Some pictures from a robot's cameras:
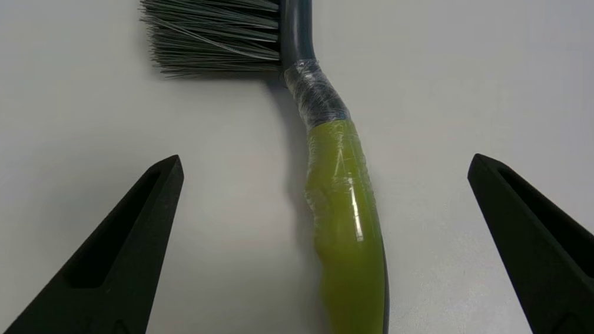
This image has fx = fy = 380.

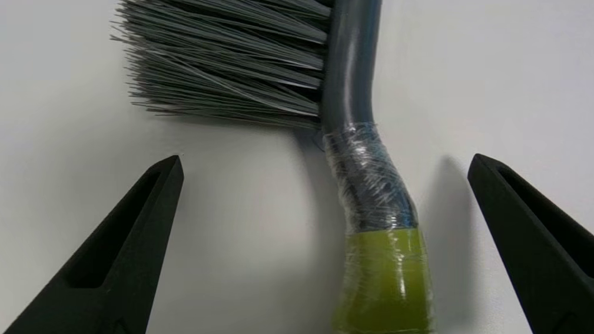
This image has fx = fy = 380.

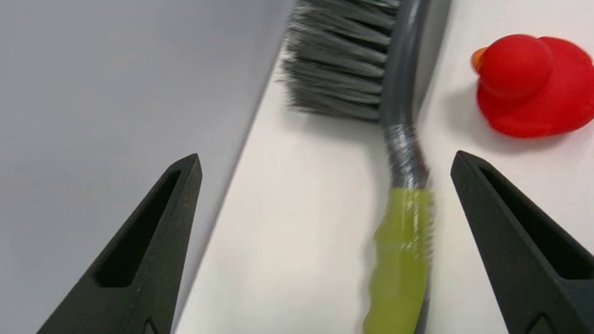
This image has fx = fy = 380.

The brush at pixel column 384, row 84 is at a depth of 7.9 inches.
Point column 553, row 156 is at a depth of 7.2 inches.
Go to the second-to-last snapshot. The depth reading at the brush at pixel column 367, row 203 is 4.0 inches.
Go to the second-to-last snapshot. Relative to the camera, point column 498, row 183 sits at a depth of 3.9 inches.
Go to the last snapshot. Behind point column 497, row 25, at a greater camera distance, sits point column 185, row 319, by 3.3 inches.
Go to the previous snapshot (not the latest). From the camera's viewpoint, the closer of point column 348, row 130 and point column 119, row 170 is point column 348, row 130.
